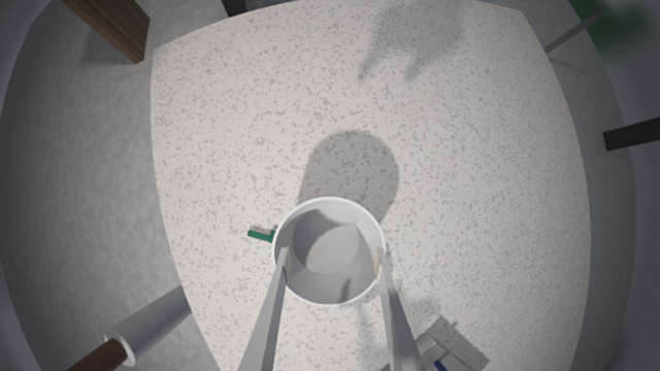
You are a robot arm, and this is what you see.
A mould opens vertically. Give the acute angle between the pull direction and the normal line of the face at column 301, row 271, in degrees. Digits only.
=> 79
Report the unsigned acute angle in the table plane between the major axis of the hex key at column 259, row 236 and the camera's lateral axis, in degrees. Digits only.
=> 13
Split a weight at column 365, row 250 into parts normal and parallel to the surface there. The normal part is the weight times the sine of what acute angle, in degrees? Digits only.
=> 10
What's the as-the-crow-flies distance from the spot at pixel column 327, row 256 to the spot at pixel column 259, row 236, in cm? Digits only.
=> 9.5
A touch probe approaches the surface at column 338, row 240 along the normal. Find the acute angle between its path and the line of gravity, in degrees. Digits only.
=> 0
